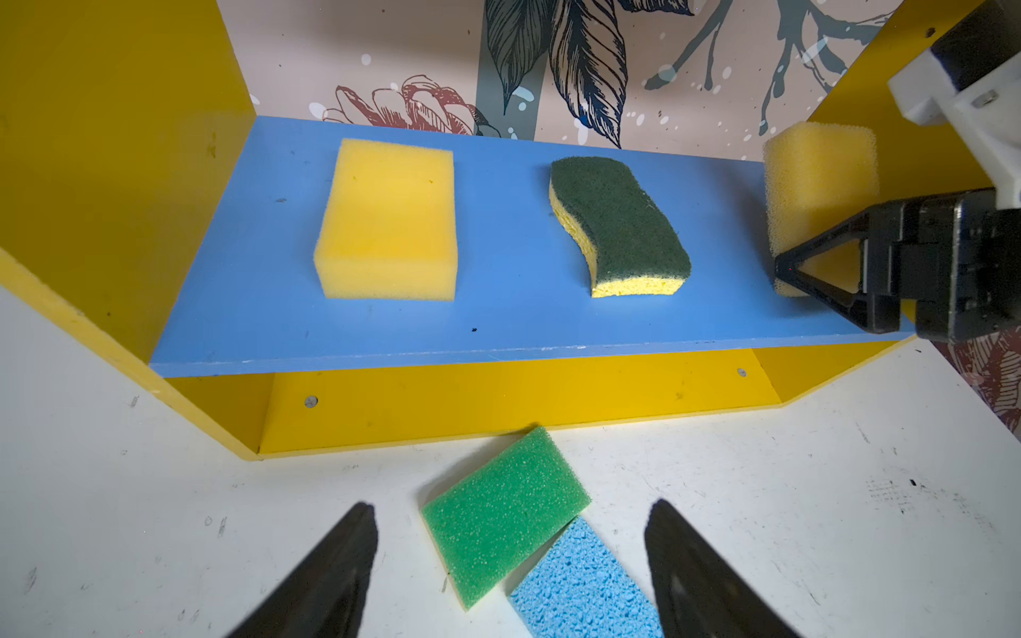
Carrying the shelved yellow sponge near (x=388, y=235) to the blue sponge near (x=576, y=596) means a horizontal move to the right in the frame.
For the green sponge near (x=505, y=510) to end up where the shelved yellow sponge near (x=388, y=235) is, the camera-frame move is 6.2 centimeters to the left, 17.6 centimeters up and 7.6 centimeters back.
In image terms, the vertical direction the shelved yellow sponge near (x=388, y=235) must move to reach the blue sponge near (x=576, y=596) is down.
